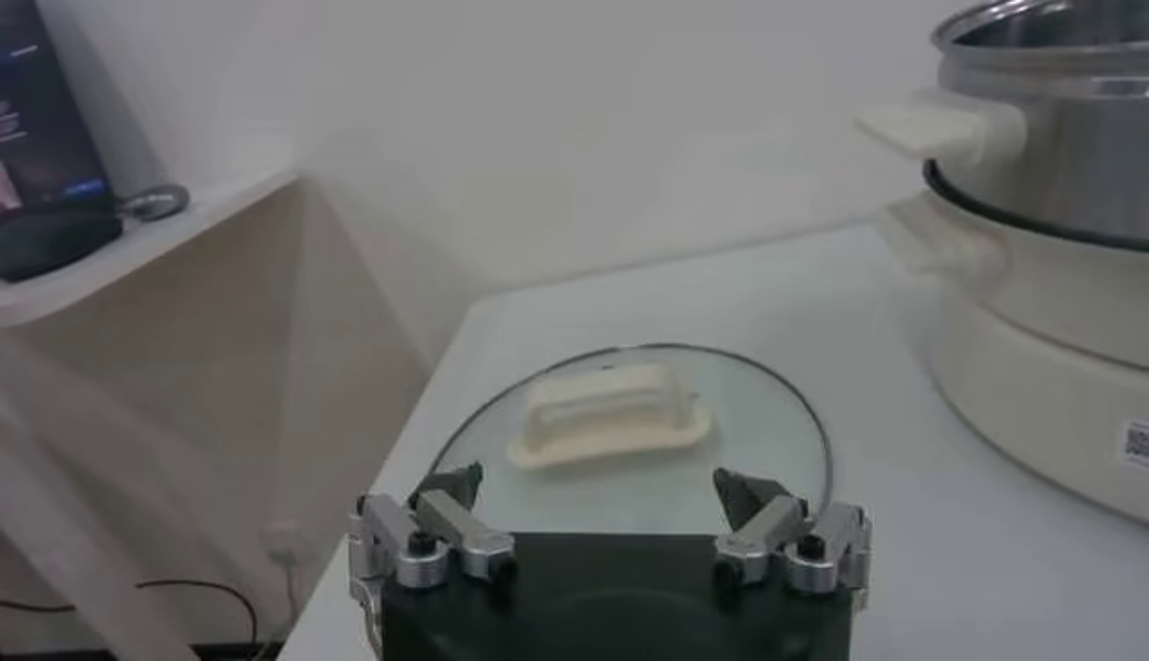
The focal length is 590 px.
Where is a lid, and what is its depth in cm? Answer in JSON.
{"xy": [600, 440], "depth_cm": 38.1}
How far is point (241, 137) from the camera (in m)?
0.69
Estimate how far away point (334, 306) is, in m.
0.78
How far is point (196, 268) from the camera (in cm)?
78.8
